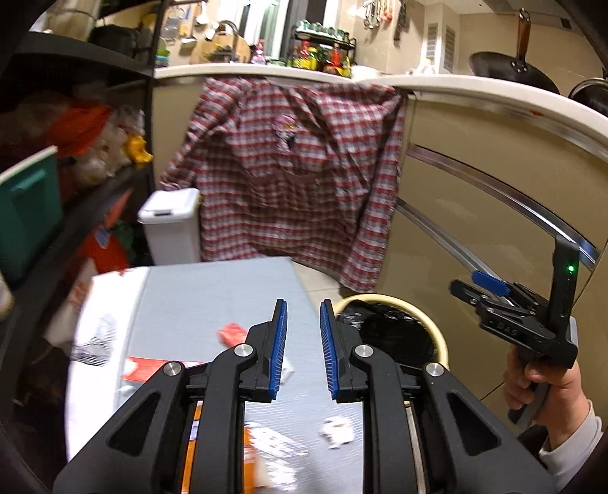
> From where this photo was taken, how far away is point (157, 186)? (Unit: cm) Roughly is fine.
Relative to the camera, point (157, 186) sits at a depth of 78 centimeters.
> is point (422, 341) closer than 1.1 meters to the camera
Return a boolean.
True
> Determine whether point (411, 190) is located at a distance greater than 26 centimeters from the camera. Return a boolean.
True
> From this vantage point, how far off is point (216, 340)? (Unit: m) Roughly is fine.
From where the picture was taken, point (216, 340) is about 0.34 meters away.
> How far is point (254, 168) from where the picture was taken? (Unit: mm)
Point (254, 168) appears at a camera distance of 846 millimeters.
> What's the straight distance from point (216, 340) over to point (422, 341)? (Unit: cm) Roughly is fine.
The distance of point (216, 340) from point (422, 341) is about 44 centimeters.
